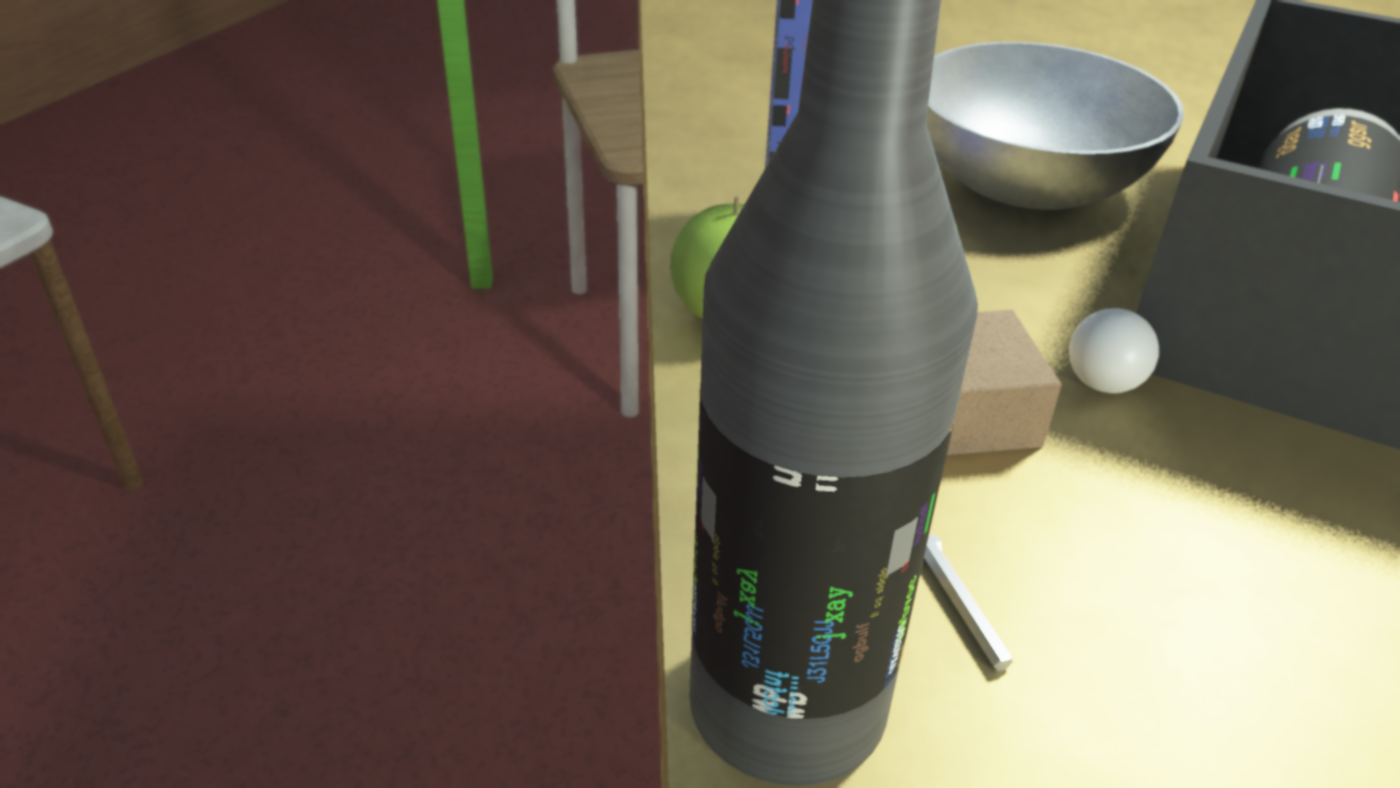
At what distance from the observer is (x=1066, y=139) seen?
2.572ft

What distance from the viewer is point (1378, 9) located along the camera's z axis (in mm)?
1035

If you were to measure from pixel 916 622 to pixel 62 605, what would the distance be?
1.464 meters

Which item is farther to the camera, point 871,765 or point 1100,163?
point 1100,163

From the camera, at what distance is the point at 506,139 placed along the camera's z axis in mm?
2666

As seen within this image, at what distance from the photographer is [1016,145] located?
661mm

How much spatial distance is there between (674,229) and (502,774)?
90.1cm

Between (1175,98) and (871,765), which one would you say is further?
(1175,98)

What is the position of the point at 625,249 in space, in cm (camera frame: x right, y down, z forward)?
(-11.1, -21.5, 168.9)

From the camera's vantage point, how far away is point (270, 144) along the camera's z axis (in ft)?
8.575

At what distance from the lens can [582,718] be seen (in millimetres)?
1433

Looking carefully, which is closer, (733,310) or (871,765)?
(733,310)

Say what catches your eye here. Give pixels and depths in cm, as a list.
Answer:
- bowl (1050, 117): 79.1 cm
- hex key (966, 606): 46.0 cm

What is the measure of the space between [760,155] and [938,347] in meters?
0.510

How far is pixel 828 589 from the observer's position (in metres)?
0.338

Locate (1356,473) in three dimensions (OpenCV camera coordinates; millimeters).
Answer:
(313, 38, 541)

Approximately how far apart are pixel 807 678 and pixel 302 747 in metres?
1.200

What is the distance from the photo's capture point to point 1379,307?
0.523 m
